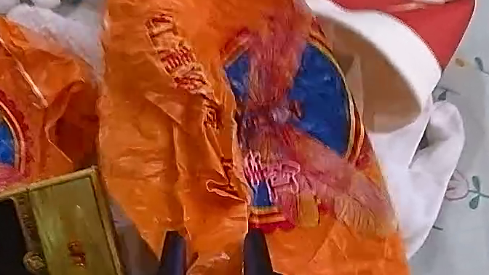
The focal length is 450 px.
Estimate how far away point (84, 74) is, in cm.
17.6
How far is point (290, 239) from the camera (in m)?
0.13
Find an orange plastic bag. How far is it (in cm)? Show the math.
Pixel: (231, 124)
Edges: (119, 204), (353, 103)
Size in the image = sqrt((353 - 119)^2 + (204 - 103)^2) = 255 px
True size ≈ 8.0 cm
Distance = focal length * true size / size in the image = 450 * 8.0 / 255 = 14.1 cm
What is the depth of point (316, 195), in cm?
13.7
